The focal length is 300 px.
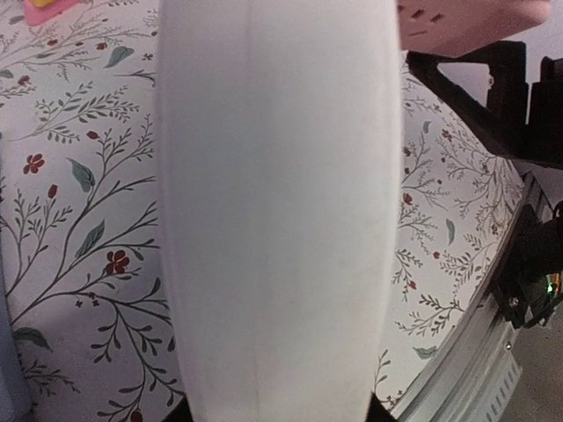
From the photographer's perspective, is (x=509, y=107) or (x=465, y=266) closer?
(x=509, y=107)

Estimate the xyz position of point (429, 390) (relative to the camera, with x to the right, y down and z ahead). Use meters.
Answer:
(0.117, 0.143, 0.183)

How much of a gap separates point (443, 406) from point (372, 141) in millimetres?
251

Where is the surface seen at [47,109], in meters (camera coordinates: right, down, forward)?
(-0.177, -0.075, 0.174)

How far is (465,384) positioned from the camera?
193 mm

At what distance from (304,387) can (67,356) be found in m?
0.15

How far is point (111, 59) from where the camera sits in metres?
0.21

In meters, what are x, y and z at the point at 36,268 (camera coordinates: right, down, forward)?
(-0.144, 0.037, 0.135)

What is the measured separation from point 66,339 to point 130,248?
0.07 m

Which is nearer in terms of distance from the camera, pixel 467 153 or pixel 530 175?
pixel 467 153

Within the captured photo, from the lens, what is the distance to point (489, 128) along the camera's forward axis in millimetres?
126

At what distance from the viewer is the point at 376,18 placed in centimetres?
3.7

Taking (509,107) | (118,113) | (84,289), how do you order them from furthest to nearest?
1. (118,113)
2. (84,289)
3. (509,107)

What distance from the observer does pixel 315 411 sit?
4.7cm

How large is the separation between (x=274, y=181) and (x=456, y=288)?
0.855 ft

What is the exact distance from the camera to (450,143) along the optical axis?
32.1 centimetres

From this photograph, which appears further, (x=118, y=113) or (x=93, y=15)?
(x=93, y=15)

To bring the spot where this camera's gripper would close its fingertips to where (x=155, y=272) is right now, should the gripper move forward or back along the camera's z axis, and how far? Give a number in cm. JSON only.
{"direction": "forward", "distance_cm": 6.8}

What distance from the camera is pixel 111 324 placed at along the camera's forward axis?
140 mm

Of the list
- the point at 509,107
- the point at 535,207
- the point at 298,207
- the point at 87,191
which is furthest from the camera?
the point at 535,207

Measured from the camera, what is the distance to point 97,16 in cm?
22.7

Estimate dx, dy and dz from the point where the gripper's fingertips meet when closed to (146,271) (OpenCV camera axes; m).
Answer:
(-0.077, -0.014, 0.066)

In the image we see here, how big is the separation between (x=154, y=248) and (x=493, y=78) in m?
0.22

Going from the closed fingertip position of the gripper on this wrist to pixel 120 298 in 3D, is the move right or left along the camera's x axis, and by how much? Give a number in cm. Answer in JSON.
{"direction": "left", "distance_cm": 9.0}

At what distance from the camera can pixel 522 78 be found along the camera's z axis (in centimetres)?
11.7

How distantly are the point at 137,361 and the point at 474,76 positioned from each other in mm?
574

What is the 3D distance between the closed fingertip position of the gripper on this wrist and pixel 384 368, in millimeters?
130
